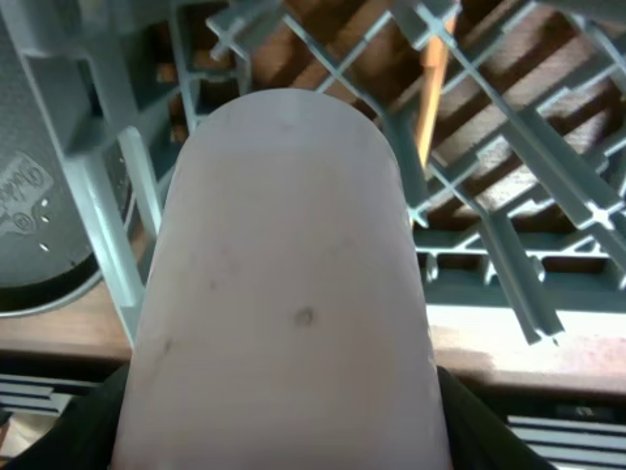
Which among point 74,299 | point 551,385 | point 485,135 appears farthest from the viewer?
point 551,385

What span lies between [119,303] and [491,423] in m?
0.136

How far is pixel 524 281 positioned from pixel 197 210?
0.150m

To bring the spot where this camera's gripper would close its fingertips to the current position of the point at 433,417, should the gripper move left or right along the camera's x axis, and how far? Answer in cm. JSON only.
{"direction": "right", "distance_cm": 3.1}

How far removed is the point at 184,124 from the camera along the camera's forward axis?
0.215 meters

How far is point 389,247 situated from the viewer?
0.086 meters

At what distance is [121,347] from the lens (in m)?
0.337

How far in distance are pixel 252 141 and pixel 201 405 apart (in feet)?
0.178

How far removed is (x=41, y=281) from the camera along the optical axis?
30.1 cm

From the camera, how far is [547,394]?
321mm

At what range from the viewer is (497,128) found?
0.665ft

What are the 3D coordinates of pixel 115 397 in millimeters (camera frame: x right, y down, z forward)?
(-40, 33, 82)

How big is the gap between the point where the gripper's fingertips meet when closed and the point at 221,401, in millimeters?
34

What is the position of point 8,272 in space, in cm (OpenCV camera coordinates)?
(-23.3, 2.9, 29.9)

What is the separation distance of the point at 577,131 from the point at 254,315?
0.663ft

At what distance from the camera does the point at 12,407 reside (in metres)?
0.382

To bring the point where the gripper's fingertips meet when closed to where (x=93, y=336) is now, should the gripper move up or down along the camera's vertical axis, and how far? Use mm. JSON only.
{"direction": "down", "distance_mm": 49}

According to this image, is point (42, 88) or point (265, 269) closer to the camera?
point (265, 269)

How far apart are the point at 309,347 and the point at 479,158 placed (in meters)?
0.169

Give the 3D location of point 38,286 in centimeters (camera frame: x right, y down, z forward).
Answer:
(-21.0, 3.9, 30.2)

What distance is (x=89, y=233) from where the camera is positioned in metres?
0.142

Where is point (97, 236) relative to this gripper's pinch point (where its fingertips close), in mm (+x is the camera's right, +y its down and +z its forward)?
(-66, -34, 49)

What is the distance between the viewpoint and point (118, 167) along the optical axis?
15.4cm

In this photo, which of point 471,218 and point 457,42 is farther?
point 471,218

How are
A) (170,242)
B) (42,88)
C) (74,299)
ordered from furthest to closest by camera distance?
1. (74,299)
2. (42,88)
3. (170,242)

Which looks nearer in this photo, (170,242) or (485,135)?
(170,242)

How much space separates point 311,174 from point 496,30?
0.449 ft
